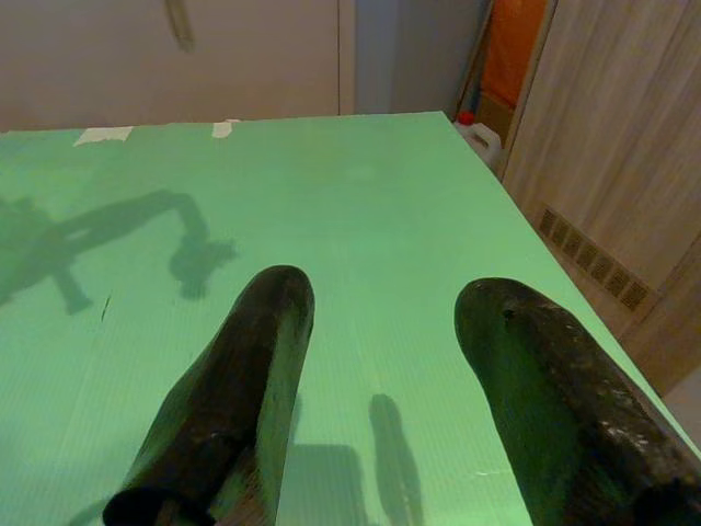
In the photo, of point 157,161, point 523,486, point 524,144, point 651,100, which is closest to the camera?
point 523,486

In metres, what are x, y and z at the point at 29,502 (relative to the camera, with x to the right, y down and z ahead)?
(-0.137, 0.105, 0.191)

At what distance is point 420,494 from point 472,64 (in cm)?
96.1

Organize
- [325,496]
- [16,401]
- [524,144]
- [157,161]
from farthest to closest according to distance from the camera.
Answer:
[524,144] → [157,161] → [16,401] → [325,496]

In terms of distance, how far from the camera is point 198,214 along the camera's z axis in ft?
1.123

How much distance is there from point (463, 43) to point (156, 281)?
900 millimetres

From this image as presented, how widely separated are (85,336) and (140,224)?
0.349 ft

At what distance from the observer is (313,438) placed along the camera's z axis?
0.212m

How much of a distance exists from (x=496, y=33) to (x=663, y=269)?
531mm

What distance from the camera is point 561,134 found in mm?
726

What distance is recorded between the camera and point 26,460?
0.203 metres

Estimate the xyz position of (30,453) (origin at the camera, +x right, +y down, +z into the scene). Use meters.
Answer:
(-0.148, 0.091, 0.206)

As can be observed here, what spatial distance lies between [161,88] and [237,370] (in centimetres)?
90.9

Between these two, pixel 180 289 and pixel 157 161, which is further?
pixel 157 161

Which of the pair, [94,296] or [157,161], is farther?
[157,161]

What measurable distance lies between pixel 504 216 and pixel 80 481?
31.3cm

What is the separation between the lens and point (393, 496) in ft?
0.636

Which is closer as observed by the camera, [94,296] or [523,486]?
[523,486]

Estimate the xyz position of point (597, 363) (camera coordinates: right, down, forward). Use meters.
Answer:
(0.036, 0.015, 0.065)

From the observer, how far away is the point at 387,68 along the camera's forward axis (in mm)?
943

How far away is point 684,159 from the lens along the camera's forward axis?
56.3cm

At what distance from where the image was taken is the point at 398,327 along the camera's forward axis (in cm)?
26.2

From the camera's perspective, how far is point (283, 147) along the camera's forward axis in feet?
1.393
